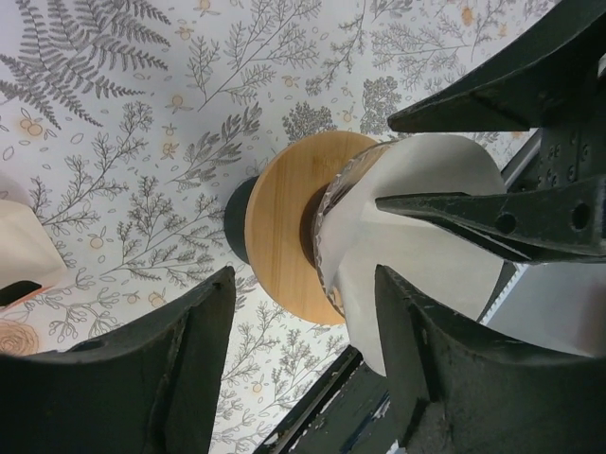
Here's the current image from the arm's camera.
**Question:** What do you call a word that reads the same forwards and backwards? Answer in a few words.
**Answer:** A palindrome.

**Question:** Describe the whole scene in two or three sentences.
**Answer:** Seen from above, a table is covered with a pale cloth printed with ferns and leafy sprigs. Dark gripper fingers reach in from the upper right with a white paper filter, over a round wooden ring on a dark base. Two more blurry dark fingers are at the bottom edge, and part of a pale object shows at the left.

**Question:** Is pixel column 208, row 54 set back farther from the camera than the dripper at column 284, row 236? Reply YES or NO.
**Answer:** YES

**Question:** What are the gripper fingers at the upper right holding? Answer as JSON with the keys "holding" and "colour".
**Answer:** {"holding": "paper filter", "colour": "white"}

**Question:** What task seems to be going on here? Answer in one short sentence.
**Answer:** A paper coffee filter seems to be being placed into a dripper.

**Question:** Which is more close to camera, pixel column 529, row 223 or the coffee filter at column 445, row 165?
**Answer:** pixel column 529, row 223

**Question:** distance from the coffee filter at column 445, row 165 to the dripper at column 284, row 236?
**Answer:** 9.5 centimeters

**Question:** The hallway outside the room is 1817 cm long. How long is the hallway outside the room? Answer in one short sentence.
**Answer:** The hallway is 1817 cm long.

